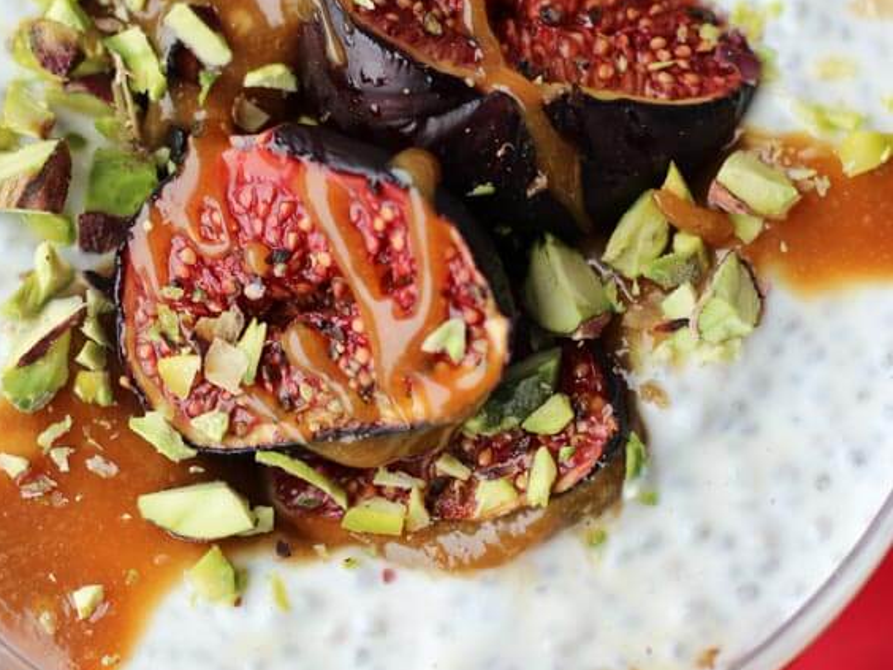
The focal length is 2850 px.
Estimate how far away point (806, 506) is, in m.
0.246
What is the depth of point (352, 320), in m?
0.240
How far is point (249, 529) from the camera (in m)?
0.239
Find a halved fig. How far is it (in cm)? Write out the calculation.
Pixel: (306, 300)
Edge pixels: (121, 255), (507, 346)
Size in pixels = sqrt((507 - 121)^2 + (346 - 255)^2) = 397 px
Actual size ≈ 3.3 cm
Depth = focal length * actual size / size in pixels = 2850 * 3.3 / 397 = 23.7 cm
